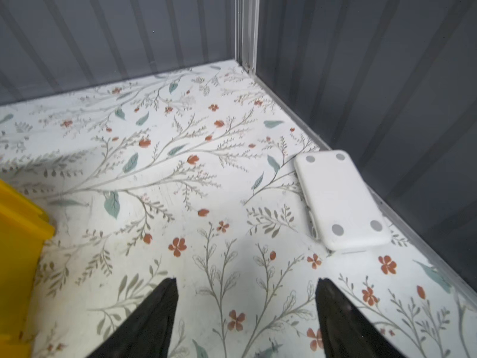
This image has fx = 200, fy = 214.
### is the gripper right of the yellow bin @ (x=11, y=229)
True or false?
True.

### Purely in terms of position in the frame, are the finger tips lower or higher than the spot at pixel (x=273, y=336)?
Higher.

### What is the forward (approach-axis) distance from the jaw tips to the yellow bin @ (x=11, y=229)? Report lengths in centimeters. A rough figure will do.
6

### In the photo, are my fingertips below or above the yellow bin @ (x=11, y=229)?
Below.

